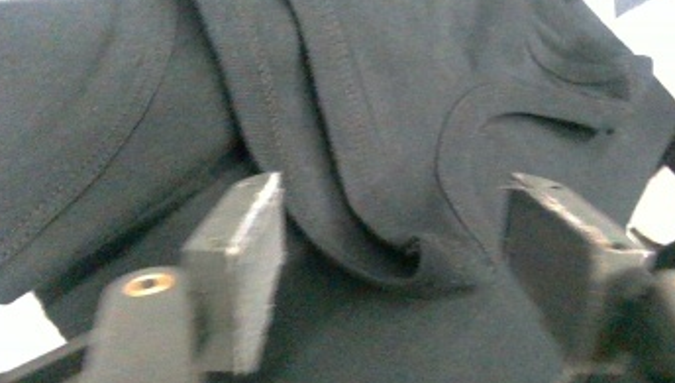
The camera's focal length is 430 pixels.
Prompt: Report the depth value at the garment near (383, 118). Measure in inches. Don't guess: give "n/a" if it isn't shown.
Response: 6.4

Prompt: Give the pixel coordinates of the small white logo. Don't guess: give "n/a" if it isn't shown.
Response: n/a

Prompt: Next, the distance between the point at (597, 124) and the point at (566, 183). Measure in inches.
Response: 1.6

